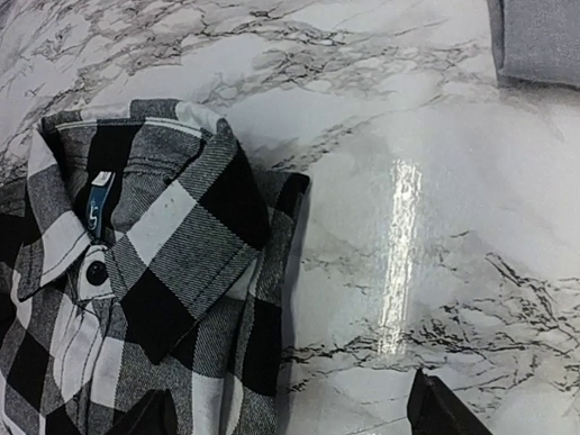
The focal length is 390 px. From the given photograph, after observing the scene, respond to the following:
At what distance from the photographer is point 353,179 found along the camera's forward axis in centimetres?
18.3

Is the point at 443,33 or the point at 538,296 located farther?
the point at 443,33

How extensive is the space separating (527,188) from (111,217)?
7.88 inches

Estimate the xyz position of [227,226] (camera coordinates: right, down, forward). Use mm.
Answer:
(-25, 4, 151)

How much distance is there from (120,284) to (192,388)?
55mm

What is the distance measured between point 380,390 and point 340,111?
0.136 m

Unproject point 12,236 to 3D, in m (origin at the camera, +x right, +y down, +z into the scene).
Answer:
(-0.184, 0.013, 0.213)

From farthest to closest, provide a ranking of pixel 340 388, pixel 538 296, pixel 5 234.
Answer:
pixel 5 234, pixel 340 388, pixel 538 296

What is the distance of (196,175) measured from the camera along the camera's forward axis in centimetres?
15.1

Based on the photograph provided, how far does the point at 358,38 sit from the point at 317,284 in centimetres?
13.3

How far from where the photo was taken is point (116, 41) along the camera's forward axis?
268 mm

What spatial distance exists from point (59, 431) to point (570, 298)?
0.257 meters

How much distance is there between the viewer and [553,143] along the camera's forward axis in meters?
0.153

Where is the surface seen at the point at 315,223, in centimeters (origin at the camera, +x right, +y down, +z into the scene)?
(1.2, 0.3, 18.5)

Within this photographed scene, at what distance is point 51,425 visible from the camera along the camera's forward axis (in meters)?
0.159

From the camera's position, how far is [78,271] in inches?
7.00

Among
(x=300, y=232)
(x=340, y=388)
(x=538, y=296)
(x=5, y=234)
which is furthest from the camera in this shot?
(x=5, y=234)

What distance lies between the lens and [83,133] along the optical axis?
0.193m

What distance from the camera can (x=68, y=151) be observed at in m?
0.199

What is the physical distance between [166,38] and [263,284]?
192mm

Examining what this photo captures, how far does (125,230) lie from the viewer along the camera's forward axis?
0.176m

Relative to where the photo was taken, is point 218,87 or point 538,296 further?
point 218,87

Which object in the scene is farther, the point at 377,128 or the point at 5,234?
the point at 5,234
